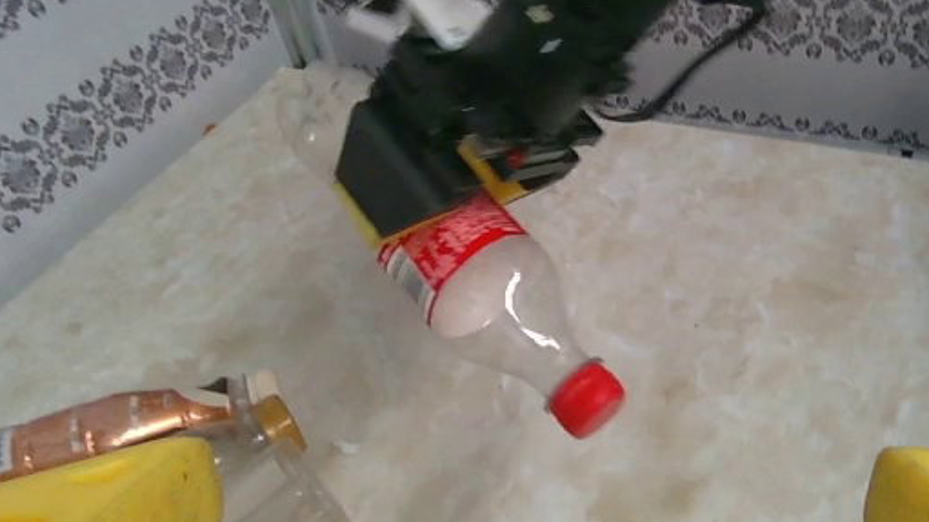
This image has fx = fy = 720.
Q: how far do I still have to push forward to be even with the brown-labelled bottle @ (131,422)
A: Something like 24.7 cm.
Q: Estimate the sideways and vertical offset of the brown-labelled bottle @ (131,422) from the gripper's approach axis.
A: The gripper should go 23.8 cm left and 21.6 cm down.
